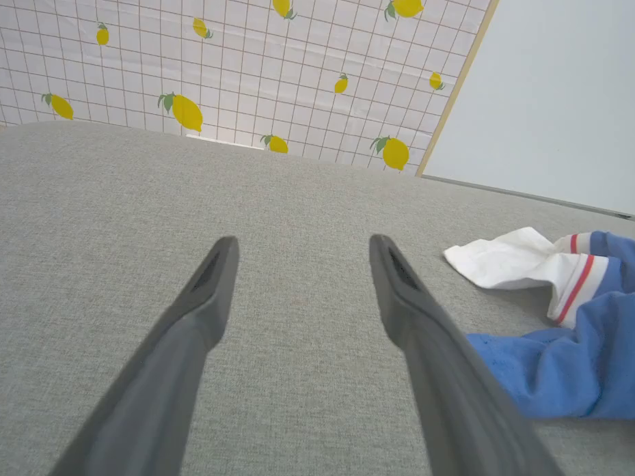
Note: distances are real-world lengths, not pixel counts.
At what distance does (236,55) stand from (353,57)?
26.5 cm

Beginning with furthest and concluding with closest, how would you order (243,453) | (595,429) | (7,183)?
(7,183) > (595,429) > (243,453)

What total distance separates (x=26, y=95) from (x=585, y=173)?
5.464ft

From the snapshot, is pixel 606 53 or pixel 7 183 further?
pixel 606 53

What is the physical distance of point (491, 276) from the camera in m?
0.281

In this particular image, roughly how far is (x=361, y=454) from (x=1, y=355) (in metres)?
0.186

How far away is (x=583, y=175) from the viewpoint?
116.0 cm

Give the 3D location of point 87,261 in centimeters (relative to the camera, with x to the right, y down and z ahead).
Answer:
(-15.2, 1.6, 21.0)

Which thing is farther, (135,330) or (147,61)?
(147,61)

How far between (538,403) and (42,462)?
241 mm

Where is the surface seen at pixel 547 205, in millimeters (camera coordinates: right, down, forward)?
(312, -45, 478)

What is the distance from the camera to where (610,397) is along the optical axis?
0.624 ft

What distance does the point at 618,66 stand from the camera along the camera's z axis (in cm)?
94.6

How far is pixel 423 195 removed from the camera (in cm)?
39.6

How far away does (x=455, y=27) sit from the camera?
72.4cm

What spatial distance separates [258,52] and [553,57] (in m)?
0.800

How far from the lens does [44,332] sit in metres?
0.170

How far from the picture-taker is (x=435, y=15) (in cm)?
70.7

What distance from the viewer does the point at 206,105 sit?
793mm

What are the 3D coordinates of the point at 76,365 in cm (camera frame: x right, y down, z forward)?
(-12.3, 6.6, 16.2)

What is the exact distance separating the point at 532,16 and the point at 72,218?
1.108 metres

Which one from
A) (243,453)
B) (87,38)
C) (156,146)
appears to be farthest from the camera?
(87,38)

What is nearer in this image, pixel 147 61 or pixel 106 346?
pixel 106 346
